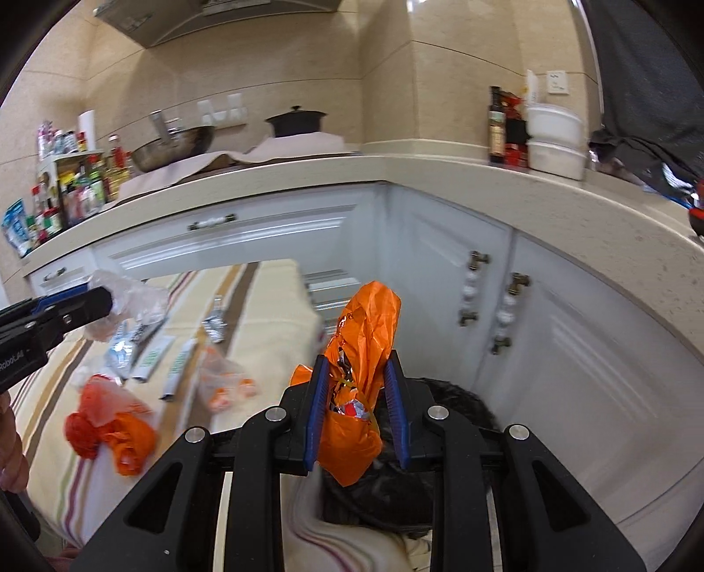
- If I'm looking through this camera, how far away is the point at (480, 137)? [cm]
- Estimated at 66.7 centimetres.
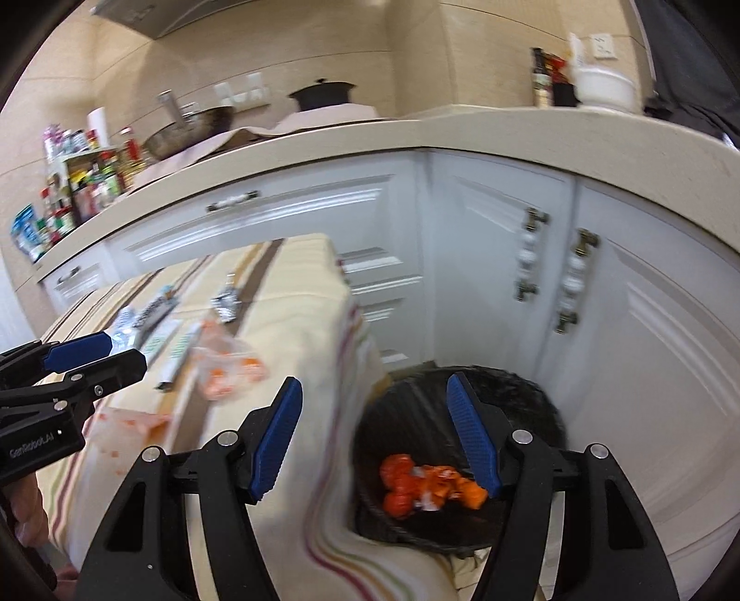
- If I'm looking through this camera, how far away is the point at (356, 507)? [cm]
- Estimated at 28.6 centimetres.
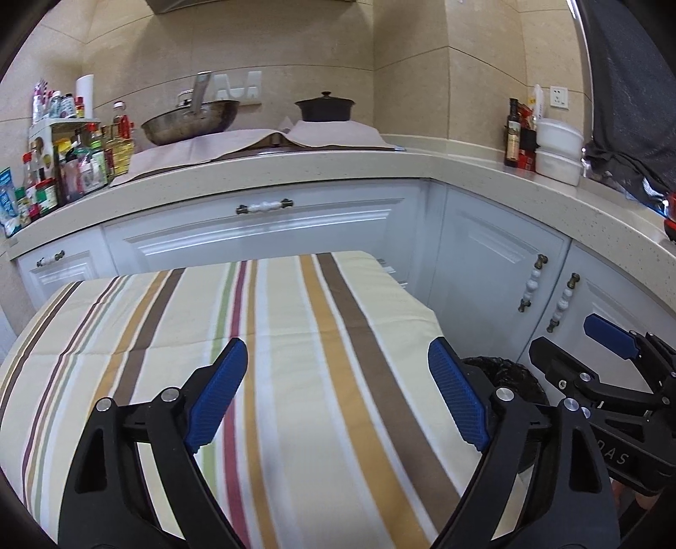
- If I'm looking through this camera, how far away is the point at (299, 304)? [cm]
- Estimated at 35.2 centimetres.
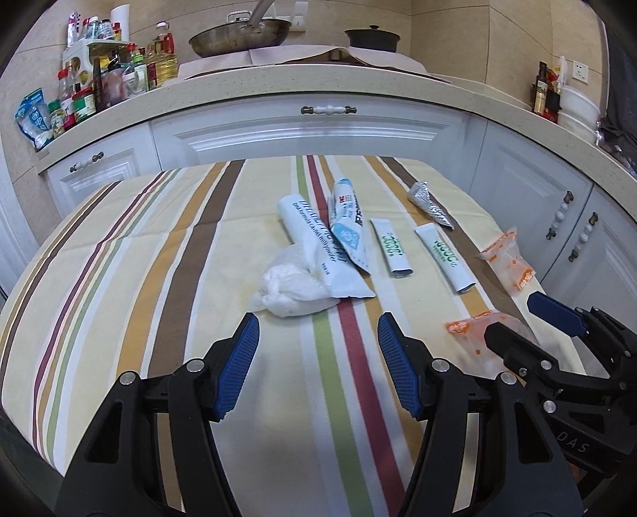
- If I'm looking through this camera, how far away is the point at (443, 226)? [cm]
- Estimated at 26.7 centimetres.
